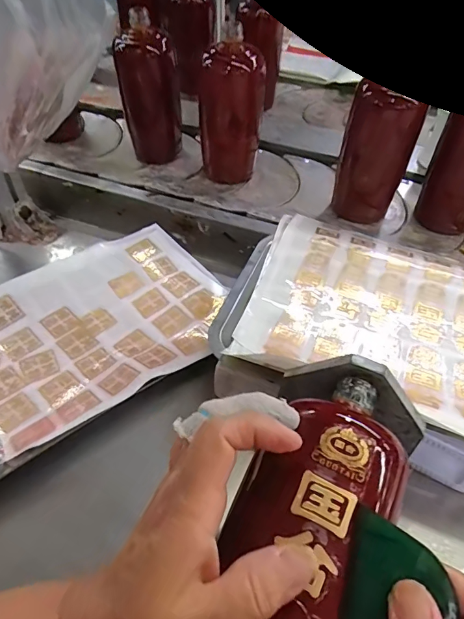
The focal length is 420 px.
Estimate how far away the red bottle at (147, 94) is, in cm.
59.2
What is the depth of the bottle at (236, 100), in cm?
58.0
